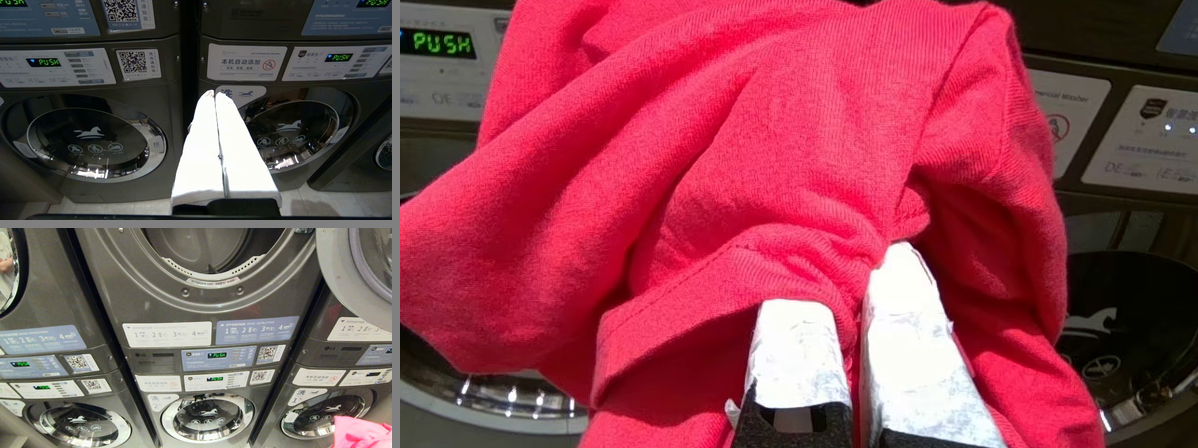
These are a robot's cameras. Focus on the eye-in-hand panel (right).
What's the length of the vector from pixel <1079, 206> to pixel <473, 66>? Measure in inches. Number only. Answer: 22.2
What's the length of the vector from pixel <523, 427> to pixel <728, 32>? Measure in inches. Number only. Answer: 36.3
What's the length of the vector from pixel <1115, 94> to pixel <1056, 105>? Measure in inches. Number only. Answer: 1.9
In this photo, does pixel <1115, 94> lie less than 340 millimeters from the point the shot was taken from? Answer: no
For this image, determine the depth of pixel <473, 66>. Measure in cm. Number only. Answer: 50.2
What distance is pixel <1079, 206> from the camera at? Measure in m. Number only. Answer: 0.605
